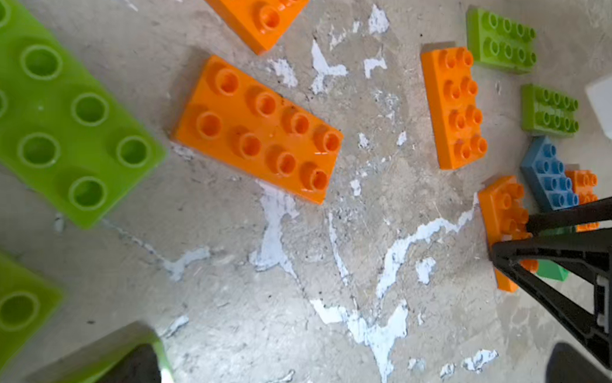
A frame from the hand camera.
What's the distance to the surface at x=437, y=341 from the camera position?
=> 8.7 in.
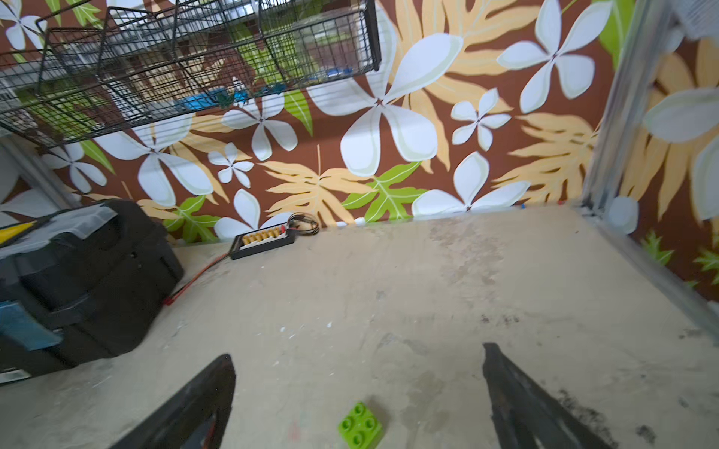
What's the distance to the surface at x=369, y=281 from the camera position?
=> 16.2 in.
